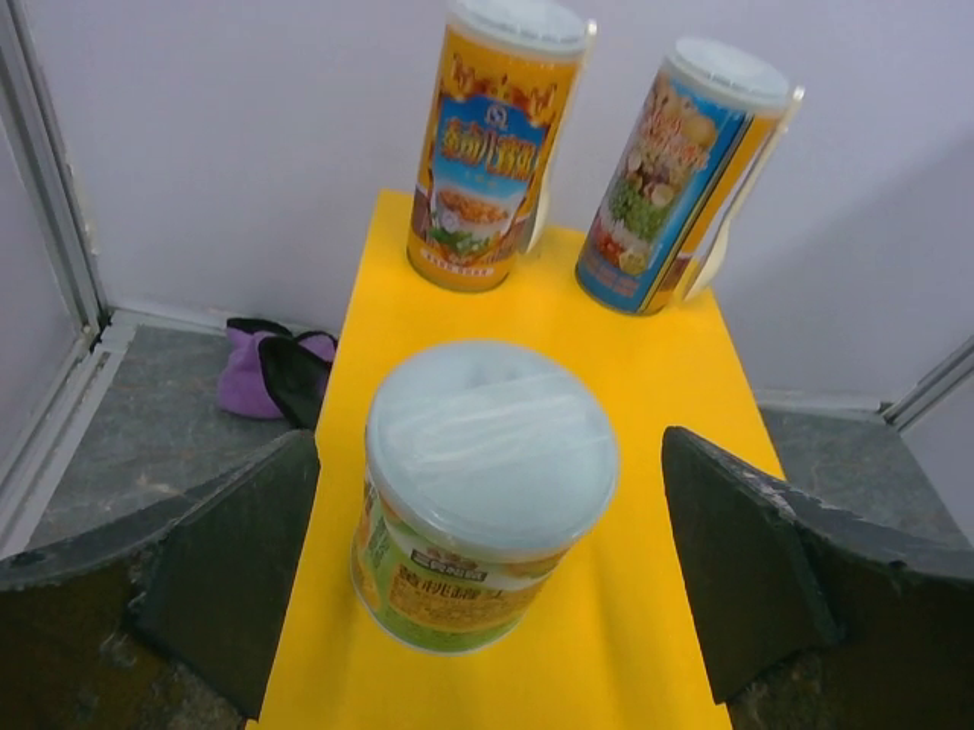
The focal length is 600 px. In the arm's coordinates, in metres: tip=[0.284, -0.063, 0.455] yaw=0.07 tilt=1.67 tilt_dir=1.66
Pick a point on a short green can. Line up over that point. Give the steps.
Short green can: pixel (487, 502)
Going straight down, the gripper lands at: (474, 472)
Gap right in the image ≈ 0.004 m
Gap up in the image ≈ -0.007 m
Image right, in the arm's axes = (cos(yaw), sin(yaw)) = (cos(0.07), sin(0.07)) = (0.998, 0.070)
Image up, in the arm's axes = (-sin(yaw), cos(yaw)) = (-0.070, 0.998)
Move = gap right · image right + gap up · image up = 0.004 · (0.998, 0.070) + (-0.007) · (-0.070, 0.998) = (0.004, -0.007) m
Target = tip + move = (0.284, -0.063) + (0.004, -0.007) = (0.288, -0.070) m
Length of the move = √(0.004² + (-0.007)²) = 0.008 m
Lined up before moving (within 0.02 m)? 0.008 < 0.02, so yes
